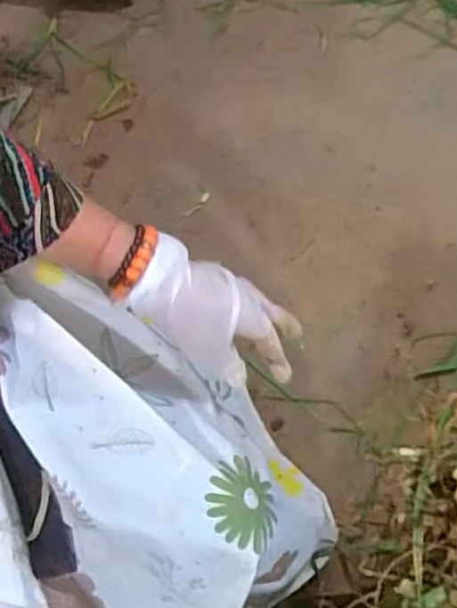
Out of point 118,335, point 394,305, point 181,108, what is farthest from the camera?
point 181,108

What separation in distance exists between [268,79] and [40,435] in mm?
855

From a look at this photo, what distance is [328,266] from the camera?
1005mm

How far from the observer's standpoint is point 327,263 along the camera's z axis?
1006 mm

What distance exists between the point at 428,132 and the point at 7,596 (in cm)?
93.0

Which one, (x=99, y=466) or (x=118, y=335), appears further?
(x=118, y=335)

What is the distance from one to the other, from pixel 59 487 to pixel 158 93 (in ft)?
2.70

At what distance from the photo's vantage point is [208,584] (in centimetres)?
49.2

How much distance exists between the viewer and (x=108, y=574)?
51.8 centimetres

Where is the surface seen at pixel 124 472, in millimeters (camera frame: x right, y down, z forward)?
(-71, 112, 470)

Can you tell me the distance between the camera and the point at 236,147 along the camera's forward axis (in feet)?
3.60

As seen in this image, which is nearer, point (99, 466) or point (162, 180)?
point (99, 466)

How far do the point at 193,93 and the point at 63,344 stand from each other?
2.487ft

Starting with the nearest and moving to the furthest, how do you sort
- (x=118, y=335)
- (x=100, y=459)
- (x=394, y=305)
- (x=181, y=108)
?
(x=100, y=459) → (x=118, y=335) → (x=394, y=305) → (x=181, y=108)

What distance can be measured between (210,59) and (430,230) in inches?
18.71

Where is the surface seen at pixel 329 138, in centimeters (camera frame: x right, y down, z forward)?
(16.2, -26.8, 108.6)

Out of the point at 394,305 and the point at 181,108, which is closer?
the point at 394,305

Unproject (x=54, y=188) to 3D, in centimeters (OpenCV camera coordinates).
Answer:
(-11.6, -7.7, 43.9)

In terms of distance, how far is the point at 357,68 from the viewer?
1150 mm

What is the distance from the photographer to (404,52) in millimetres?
1174

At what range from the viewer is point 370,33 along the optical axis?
3.929ft

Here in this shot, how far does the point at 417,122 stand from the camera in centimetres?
110.9

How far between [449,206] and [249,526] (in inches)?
28.38
